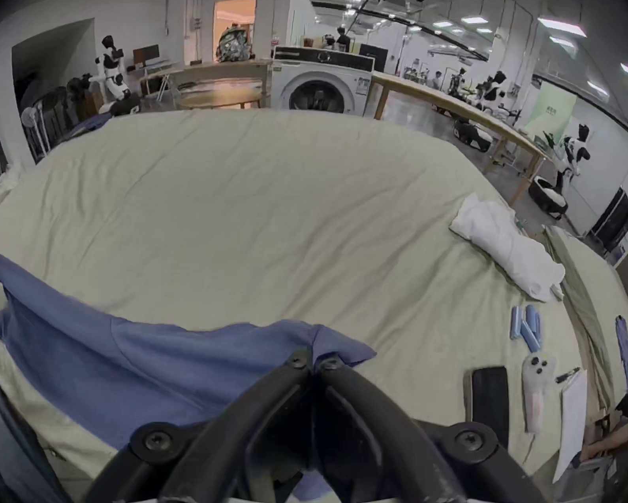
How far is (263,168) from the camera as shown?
45.7 cm

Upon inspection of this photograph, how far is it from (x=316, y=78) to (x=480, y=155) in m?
3.524

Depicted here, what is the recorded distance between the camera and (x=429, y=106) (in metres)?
5.189

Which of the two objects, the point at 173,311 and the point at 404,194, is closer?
the point at 173,311

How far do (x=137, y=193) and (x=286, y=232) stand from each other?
0.345 m

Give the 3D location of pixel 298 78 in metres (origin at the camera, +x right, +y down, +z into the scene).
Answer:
(-0.094, -1.027, 1.082)

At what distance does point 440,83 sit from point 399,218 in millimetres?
7702

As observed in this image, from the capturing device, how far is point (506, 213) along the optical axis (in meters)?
0.416

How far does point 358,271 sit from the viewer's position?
31.5 centimetres

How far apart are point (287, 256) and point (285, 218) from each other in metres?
0.076

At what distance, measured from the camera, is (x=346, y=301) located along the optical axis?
0.284 meters

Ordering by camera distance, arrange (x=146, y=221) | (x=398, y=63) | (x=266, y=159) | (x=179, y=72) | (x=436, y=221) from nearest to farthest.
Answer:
(x=146, y=221), (x=436, y=221), (x=266, y=159), (x=179, y=72), (x=398, y=63)

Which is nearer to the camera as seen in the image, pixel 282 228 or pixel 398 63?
pixel 282 228

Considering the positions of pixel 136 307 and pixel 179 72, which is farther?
pixel 179 72

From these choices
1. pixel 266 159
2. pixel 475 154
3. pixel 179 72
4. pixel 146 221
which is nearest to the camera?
pixel 146 221

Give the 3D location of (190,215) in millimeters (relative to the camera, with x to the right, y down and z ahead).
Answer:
(-212, -62, 348)

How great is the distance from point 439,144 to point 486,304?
2.500ft

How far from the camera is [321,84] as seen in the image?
3.659 ft

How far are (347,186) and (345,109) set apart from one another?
1.106 meters

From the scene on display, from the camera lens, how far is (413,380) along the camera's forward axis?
8.78 inches

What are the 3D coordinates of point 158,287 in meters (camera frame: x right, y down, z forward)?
(-0.216, 0.050, 0.262)

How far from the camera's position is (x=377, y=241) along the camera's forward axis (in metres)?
0.357

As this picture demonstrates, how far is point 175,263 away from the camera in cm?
28.9
